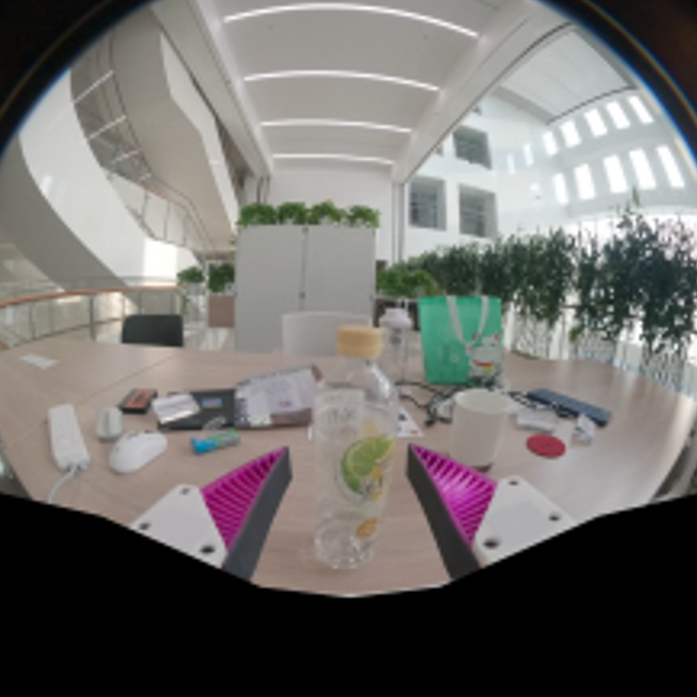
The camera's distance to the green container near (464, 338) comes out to 0.7 m.
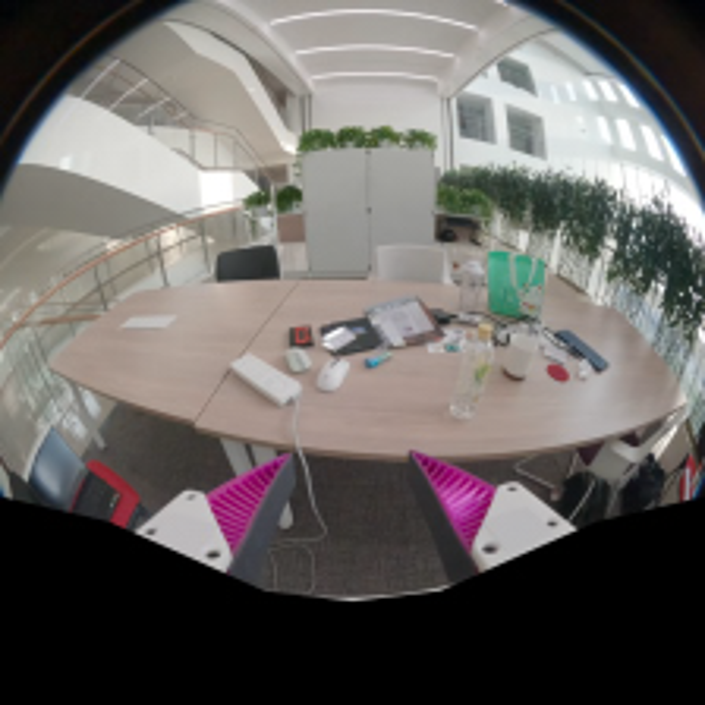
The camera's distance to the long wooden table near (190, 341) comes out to 0.9 m.
